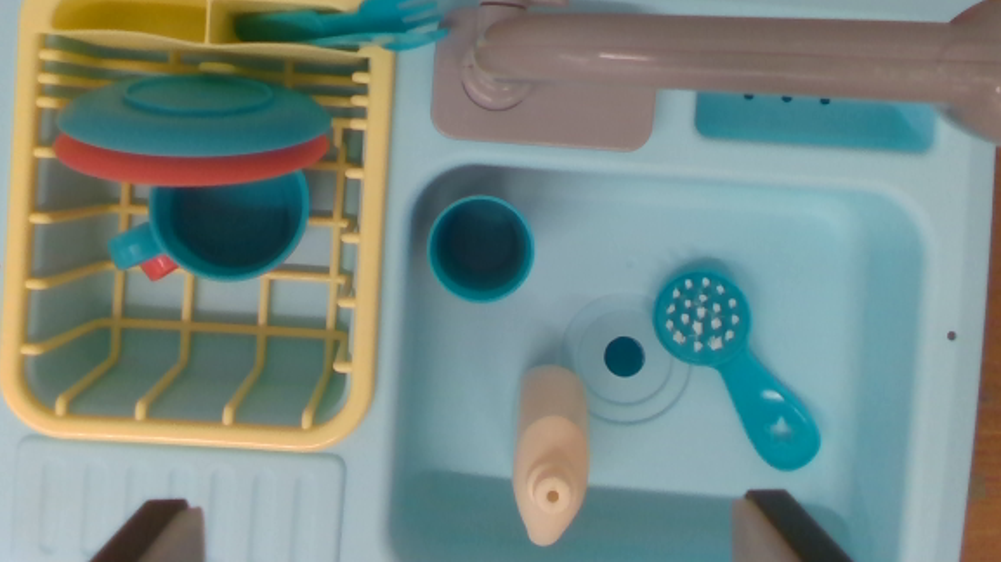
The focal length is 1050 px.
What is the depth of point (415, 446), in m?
0.466
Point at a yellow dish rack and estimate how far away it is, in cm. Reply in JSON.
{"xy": [111, 354], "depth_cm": 46.5}
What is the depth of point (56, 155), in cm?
37.8
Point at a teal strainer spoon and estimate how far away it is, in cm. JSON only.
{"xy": [701, 311], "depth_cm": 45.0}
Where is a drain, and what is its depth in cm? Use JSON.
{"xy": [632, 380], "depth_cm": 47.7}
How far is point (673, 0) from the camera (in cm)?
40.7
